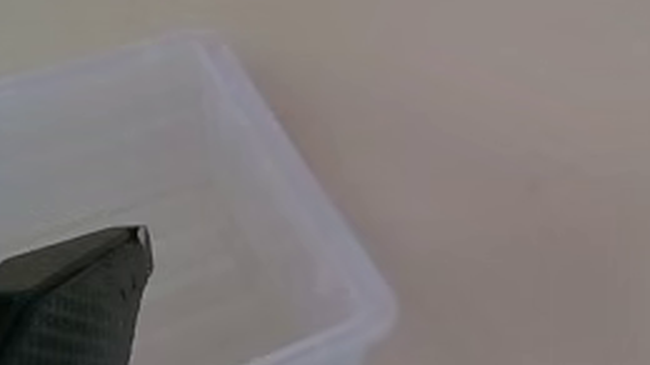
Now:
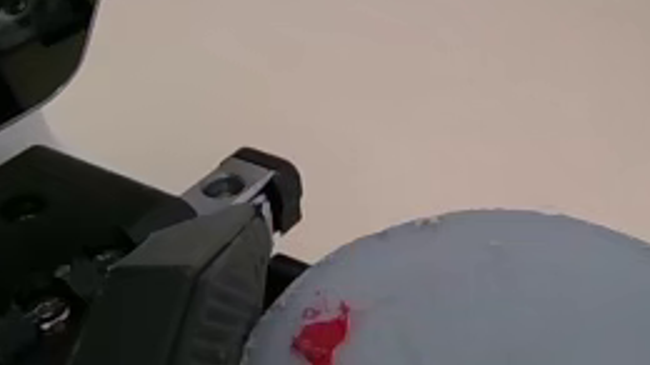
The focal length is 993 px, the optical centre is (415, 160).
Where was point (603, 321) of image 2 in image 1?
out of view
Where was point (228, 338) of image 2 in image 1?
on the gripper
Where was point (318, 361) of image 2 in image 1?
out of view
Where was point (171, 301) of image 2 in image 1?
on the gripper
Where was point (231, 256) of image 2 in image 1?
on the gripper
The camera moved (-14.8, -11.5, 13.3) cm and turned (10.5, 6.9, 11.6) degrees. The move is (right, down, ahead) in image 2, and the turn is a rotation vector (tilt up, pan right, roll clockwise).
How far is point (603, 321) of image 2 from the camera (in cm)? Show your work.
In image 1: out of view, so can't triangulate
Depth ≈ 8.7 cm
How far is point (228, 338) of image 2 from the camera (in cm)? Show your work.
In image 1: it moves with the camera, so can't triangulate
Depth ≈ 8.4 cm
